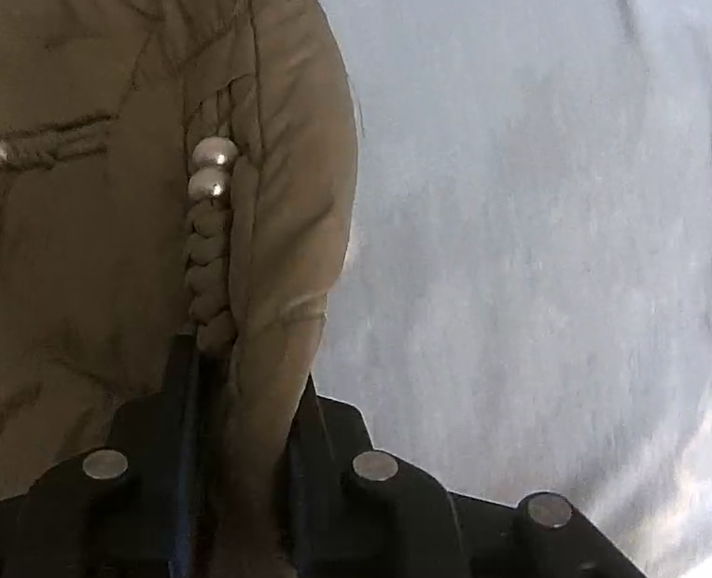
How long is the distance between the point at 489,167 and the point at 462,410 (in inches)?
3.13

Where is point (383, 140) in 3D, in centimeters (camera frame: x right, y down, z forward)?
(1.0, -5.1, 19.7)

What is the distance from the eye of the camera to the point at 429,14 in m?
0.210

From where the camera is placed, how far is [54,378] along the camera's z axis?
6.29 inches

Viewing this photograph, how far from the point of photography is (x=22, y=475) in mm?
153

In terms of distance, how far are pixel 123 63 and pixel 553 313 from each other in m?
0.173

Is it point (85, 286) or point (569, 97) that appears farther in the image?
point (569, 97)

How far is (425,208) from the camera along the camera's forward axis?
188 mm

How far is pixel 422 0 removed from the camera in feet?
0.699

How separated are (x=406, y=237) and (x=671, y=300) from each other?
0.306 feet

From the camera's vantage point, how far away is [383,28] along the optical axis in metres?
0.211

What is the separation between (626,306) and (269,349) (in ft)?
0.408

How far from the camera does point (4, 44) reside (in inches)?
8.26

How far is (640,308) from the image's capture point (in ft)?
0.559

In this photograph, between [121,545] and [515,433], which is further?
[515,433]

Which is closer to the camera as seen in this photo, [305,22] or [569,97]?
[305,22]

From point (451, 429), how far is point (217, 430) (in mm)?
92

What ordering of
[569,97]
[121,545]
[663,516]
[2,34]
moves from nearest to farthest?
[121,545] → [663,516] → [569,97] → [2,34]

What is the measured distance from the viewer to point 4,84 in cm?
19.9

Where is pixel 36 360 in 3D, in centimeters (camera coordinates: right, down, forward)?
(-10.0, 2.6, 16.2)

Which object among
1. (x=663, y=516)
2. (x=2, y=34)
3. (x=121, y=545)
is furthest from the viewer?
(x=2, y=34)

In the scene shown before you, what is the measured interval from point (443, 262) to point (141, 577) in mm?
137

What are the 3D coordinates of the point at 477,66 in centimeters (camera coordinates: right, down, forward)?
(4.8, -8.0, 19.9)
